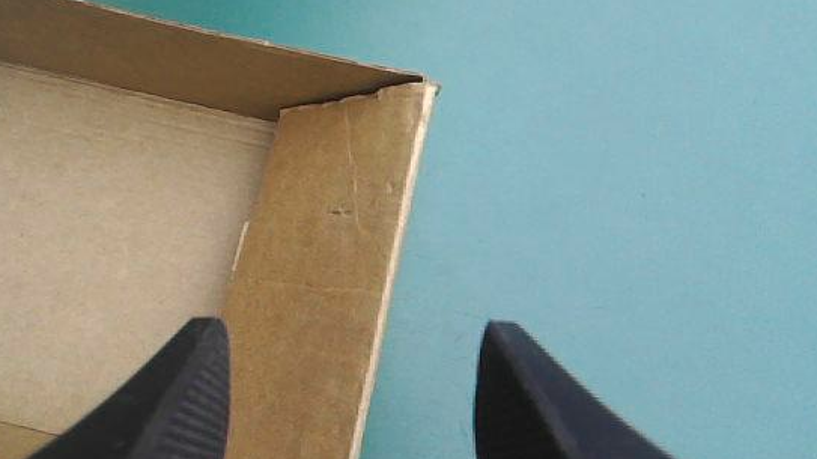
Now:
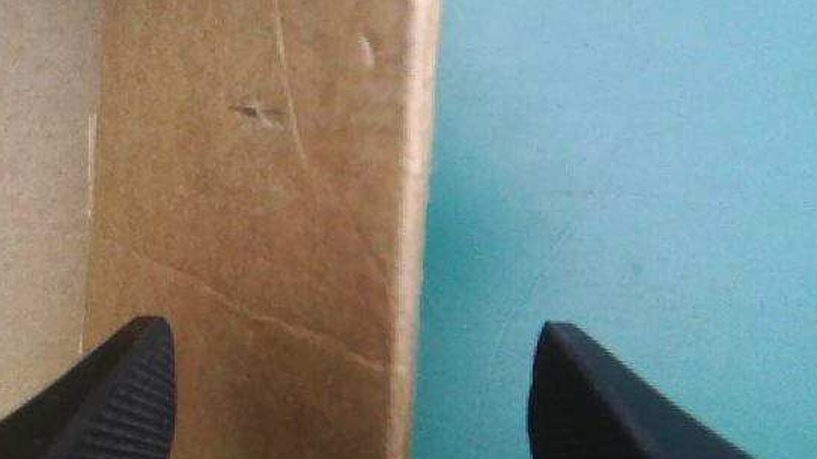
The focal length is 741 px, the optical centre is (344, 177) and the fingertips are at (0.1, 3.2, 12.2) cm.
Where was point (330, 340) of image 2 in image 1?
[358, 289]
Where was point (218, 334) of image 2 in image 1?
[306, 303]
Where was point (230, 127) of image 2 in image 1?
[326, 219]
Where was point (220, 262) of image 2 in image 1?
[311, 274]
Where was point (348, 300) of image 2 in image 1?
[368, 273]
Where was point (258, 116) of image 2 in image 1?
[340, 214]
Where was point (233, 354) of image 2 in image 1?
[312, 309]
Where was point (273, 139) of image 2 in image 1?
[346, 221]
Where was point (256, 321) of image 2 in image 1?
[326, 292]
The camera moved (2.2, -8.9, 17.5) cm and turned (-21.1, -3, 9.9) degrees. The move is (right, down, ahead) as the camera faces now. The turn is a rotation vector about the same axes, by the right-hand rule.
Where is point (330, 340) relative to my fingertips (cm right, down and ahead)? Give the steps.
In image 1: (358, 289)
Lens distortion: small
Corrected for the turn = (358, 289) rotated by (21.1, 3, -9.9) degrees = (393, 6)
Shift in y = 6 − 340 = -334 px
Pixels from centre = 6 − 177 = -171 px
Depth = (focal length × move down − pixels from centre × move ahead) ÷ shift = (741 × (-8.9) − (-171) × 17.5) ÷ (-334) = (-6594.9 − (-2992.5)) ÷ (-334) = -3602.4 ÷ (-334) = 10.8 cm
Right of the camera = (x − centre x) × depth ÷ focal length = (330 − 344) × 10.8 ÷ 741 = -0.2 cm
Down from the camera = (y − centre y) × depth ÷ focal length = (340 − 177) × 10.8 ÷ 741 = 2.4 cm
Offset = (right, down, depth) − fingertips = (-0.2, 2.4, 10.8) − (0.1, 3.2, 12.2) = (-0.3, -0.8, -1.4) cm
If I closed now, would that point be between the fingertips? maybe
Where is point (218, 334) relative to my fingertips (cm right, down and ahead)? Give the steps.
In image 1: (306, 303)
Lens distortion: small
Corrected for the turn = (306, 303) rotated by (21.1, 3, -9.9) degrees = (343, 30)
Shift in y = 30 − 334 = -304 px
Pixels from centre = 30 − 177 = -147 px
Depth = (focal length × move down − pixels from centre × move ahead) ÷ shift = (741 × (-8.9) − (-147) × 17.5) ÷ (-304) = (-6594.9 − (-2572.5)) ÷ (-304) = -4022.4 ÷ (-304) = 13.2 cm
Right of the camera = (x − centre x) × depth ÷ focal length = (218 − 344) × 13.2 ÷ 741 = -2.2 cm
Down from the camera = (y − centre y) × depth ÷ focal length = (334 − 177) × 13.2 ÷ 741 = 2.8 cm
Offset = (right, down, depth) − fingertips = (-2.2, 2.8, 13.2) − (0.1, 3.2, 12.2) = (-2.3, -0.4, 1.0) cm
If I closed now, would that point be between the fingertips? maybe
